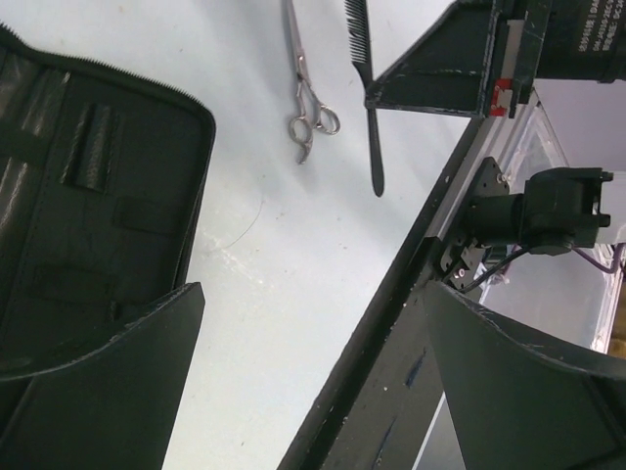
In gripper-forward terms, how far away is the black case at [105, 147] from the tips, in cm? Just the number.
11.5
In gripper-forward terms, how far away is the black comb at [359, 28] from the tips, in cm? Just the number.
18.0
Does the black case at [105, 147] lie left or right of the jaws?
left
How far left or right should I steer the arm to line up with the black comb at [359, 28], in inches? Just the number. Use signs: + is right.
1.2
